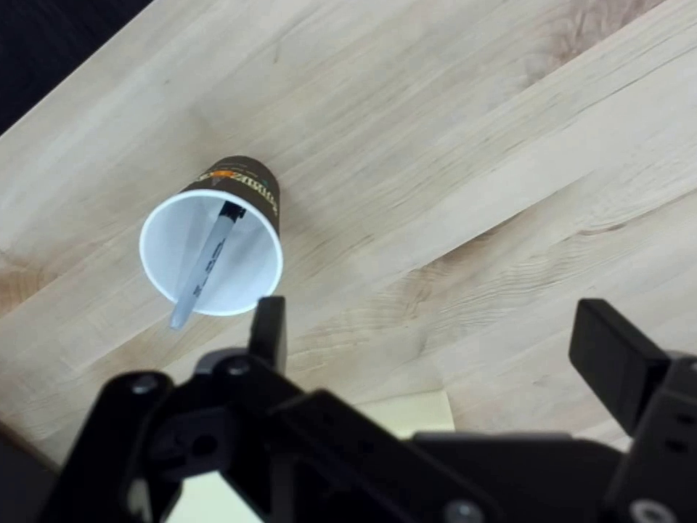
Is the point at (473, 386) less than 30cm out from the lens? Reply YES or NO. NO
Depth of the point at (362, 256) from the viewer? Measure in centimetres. 45.2cm
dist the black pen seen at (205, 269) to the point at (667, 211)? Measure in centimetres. 36.0cm
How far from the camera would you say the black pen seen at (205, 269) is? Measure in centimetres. 34.9cm
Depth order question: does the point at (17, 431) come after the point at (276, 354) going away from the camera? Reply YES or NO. YES
